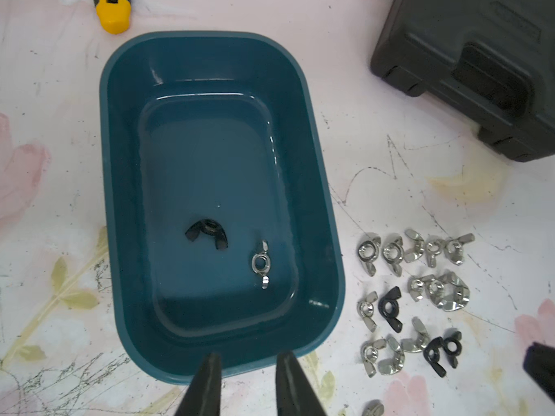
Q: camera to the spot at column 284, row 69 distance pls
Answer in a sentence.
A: From where the picture was taken, the spot at column 284, row 69 is about 25.4 cm away.
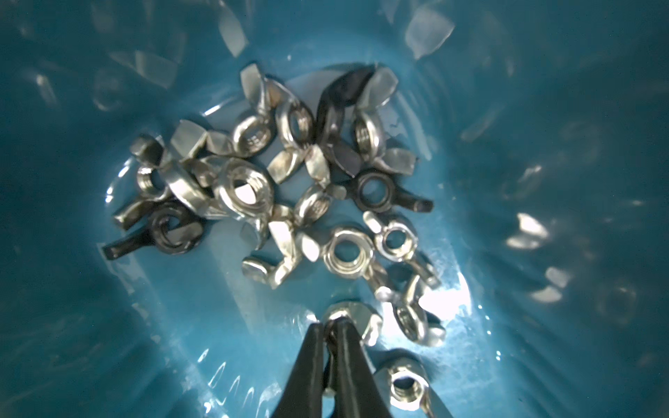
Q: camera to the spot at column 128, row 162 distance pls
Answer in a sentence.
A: From where the picture was taken, the spot at column 128, row 162 is about 9.2 cm away.
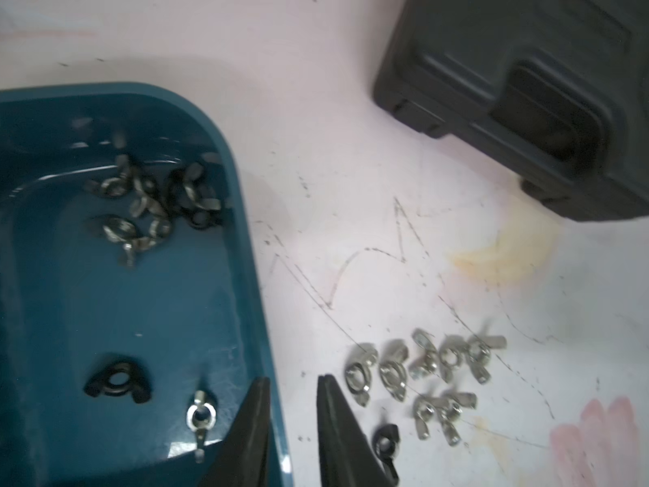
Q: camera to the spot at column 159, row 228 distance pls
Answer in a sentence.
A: From where the picture was taken, the spot at column 159, row 228 is about 17.3 cm away.
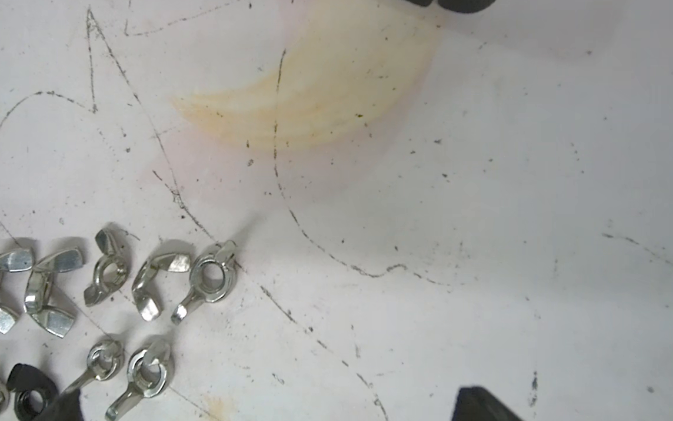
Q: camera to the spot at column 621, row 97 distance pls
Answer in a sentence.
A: From where the picture was taken, the spot at column 621, row 97 is about 18.0 cm away.
